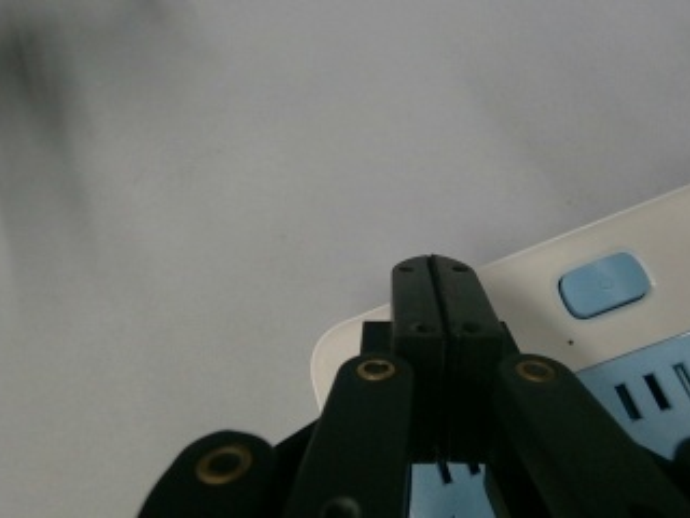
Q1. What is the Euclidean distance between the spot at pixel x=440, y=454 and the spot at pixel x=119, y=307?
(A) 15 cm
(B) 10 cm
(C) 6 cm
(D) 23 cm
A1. A

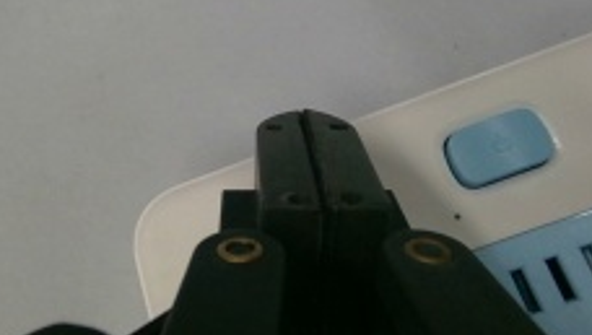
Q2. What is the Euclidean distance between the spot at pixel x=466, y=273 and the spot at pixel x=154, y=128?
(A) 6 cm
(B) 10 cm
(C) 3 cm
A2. B

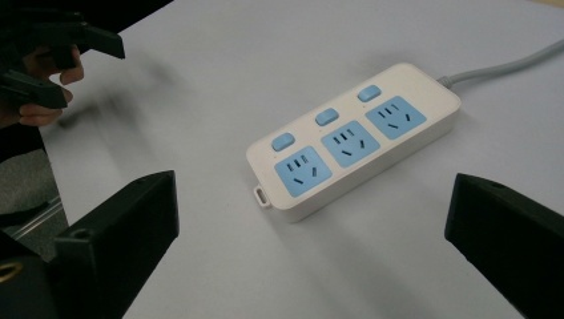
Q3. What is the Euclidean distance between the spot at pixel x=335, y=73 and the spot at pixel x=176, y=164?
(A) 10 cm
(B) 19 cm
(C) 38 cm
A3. B

